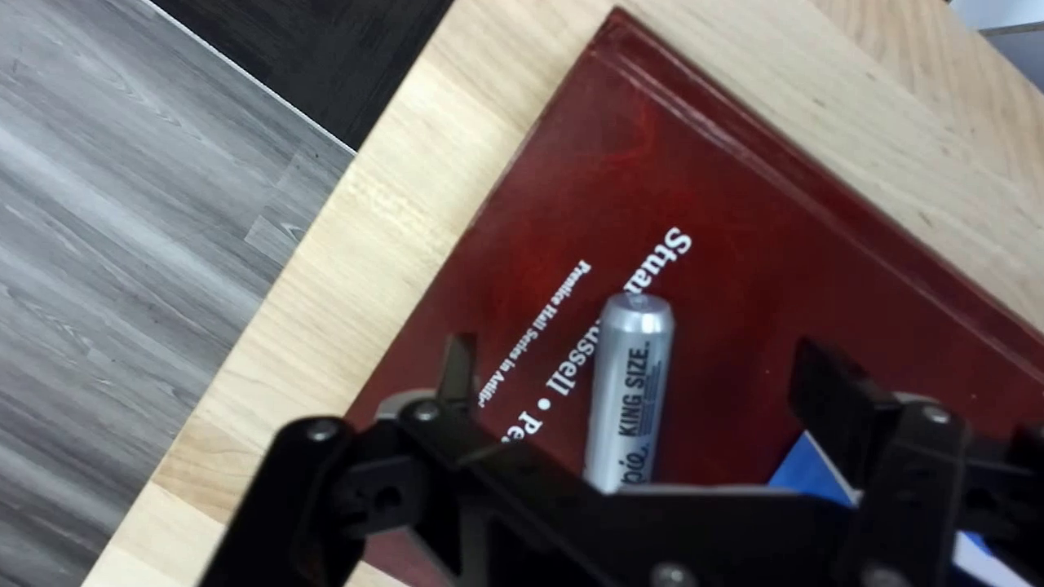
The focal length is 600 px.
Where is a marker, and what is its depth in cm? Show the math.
Position in the image: (630, 391)
Edges: (592, 388), (664, 396)
Apparent size = sqrt((664 - 592)**2 + (396 - 388)**2) = 72 px
Actual size ~ 2.0 cm
Distance = focal length * actual size / apparent size = 600 * 2.0 / 72 = 16.7 cm
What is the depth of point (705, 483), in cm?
19.8
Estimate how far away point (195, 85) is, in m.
1.044
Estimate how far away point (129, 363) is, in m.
1.248
